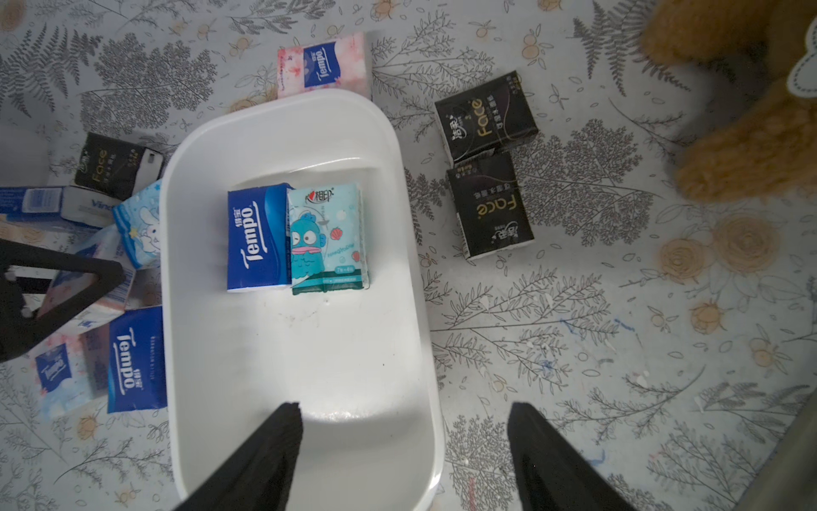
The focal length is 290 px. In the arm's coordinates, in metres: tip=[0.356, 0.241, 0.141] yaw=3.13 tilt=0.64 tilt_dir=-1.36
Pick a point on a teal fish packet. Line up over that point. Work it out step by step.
Teal fish packet: pixel (327, 251)
Where the gripper would land: (423, 375)
Gap right in the picture ~ -0.070 m
Gap up in the picture ~ 0.069 m
Picture right, in the arm's axes = (cos(yaw), sin(yaw)) = (cos(3.13), sin(3.13)) = (-1.000, 0.012)
Picture up, in the arm's axes = (-sin(yaw), cos(yaw)) = (-0.012, -1.000)
Move = gap right * picture right + gap up * picture up = -0.070 * (-1.000, 0.012) + 0.069 * (-0.012, -1.000) = (0.069, -0.070) m
Goal = tip + move = (0.356, 0.241) + (0.069, -0.070) = (0.425, 0.171) m
Length of the move = sqrt(0.069**2 + (-0.070)**2) = 0.098 m
Lined up already (within 0.02 m)? 0.098 >= 0.02, so no
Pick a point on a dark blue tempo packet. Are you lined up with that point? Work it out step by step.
Dark blue tempo packet: pixel (137, 391)
Where the gripper would land: (423, 375)
Gap right in the picture ~ -0.221 m
Gap up in the picture ~ -0.029 m
Picture right, in the arm's axes = (cos(yaw), sin(yaw)) = (cos(3.13), sin(3.13)) = (-1.000, 0.012)
Picture up, in the arm's axes = (-sin(yaw), cos(yaw)) = (-0.012, -1.000)
Move = gap right * picture right + gap up * picture up = -0.221 * (-1.000, 0.012) + (-0.029) * (-0.012, -1.000) = (0.221, 0.026) m
Goal = tip + move = (0.356, 0.241) + (0.221, 0.026) = (0.577, 0.267) m
Length of the move = sqrt(0.221**2 + 0.026**2) = 0.223 m
Lined up (within 0.02 m)? 0.223 >= 0.02, so no
